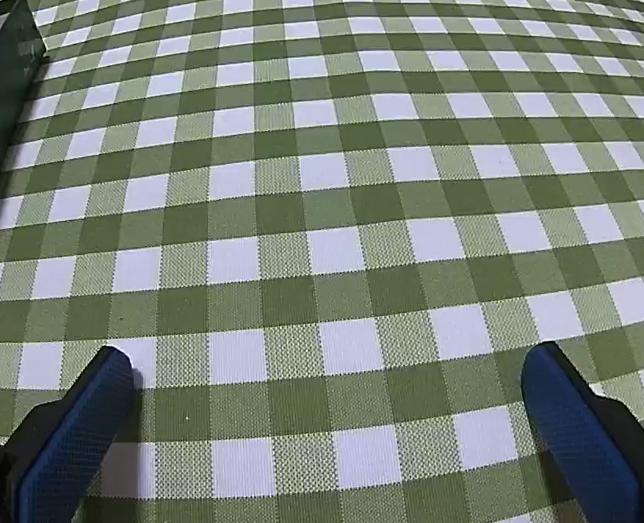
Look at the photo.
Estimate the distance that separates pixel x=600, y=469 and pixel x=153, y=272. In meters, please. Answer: 0.121 metres.
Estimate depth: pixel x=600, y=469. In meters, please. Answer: 0.070 metres.
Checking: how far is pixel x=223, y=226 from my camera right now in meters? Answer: 0.140 metres.
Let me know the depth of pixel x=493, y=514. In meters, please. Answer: 0.096 metres.
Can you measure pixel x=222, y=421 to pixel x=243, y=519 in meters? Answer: 0.025 metres.
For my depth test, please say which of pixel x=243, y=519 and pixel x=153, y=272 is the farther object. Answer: Pixel x=153, y=272.
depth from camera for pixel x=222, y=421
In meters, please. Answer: 0.110 metres.
